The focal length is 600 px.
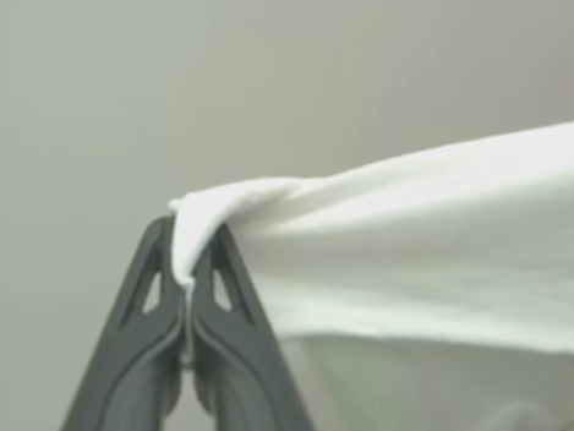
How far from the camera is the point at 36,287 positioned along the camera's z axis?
39.7cm

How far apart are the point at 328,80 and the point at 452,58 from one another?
8.3 centimetres

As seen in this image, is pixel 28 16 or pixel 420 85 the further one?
pixel 420 85

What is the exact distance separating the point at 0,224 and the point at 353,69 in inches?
10.06

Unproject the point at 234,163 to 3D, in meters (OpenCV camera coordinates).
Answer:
(-0.035, -0.035, 0.398)

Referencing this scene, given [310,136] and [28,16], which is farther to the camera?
[310,136]

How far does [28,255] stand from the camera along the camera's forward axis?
0.39 meters

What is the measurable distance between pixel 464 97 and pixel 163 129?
0.20 m

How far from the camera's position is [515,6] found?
41.4 cm

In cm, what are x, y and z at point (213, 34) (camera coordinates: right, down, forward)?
(-4.5, -11.3, 36.6)

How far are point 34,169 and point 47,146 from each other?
18 mm

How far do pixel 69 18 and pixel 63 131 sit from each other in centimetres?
7.0

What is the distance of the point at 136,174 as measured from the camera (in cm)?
38.2

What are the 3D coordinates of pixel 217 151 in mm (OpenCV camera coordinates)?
(-46, -43, 392)

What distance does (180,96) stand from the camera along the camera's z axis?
373 millimetres

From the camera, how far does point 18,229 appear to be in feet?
1.24

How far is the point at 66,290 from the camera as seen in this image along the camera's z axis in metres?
0.40

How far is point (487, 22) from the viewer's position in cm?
41.4

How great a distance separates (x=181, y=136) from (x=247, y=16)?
85 mm

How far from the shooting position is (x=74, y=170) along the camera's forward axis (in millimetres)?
371
